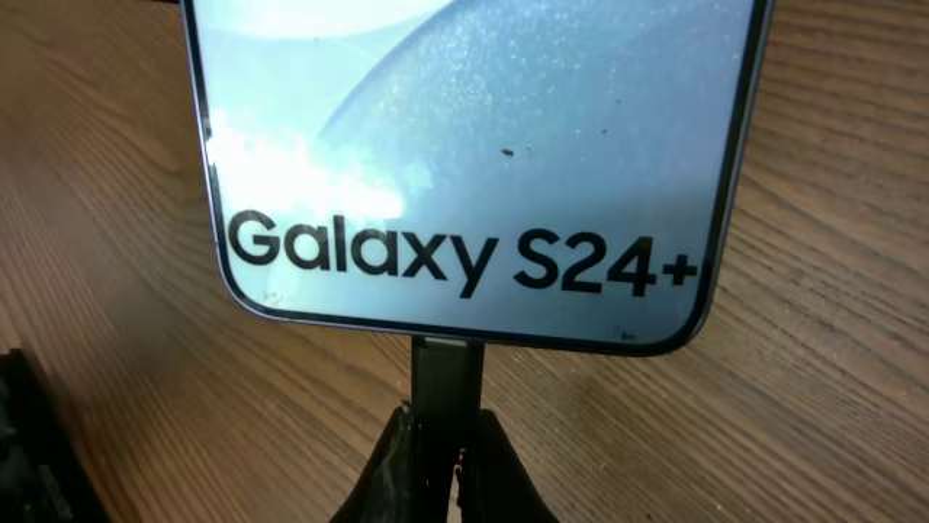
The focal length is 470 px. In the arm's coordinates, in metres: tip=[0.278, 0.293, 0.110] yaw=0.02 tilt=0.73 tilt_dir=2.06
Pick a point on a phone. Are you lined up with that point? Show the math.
Phone: at (472, 151)
Spot straight below the gripper: (564, 395)
Gap right in the picture ≈ 0.017 m (measured parallel to the ground, though from here the point appears left of the landing spot)
Gap up in the picture ≈ 0.042 m
Picture right, in the arm's axes = (cos(yaw), sin(yaw)) = (cos(0.02), sin(0.02)) = (1.000, 0.020)
Picture up, in the arm's axes = (-sin(yaw), cos(yaw)) = (-0.020, 1.000)
Move = gap right × picture right + gap up × picture up = 0.017 × (1.000, 0.020) + 0.042 × (-0.020, 1.000) = (0.016, 0.042) m
Goal = tip + move = (0.278, 0.293) + (0.016, 0.042) = (0.294, 0.335) m
Length of the move = √(0.016² + 0.042²) = 0.045 m
Lined up (within 0.02 m)? 0.045 ≥ 0.02, so no
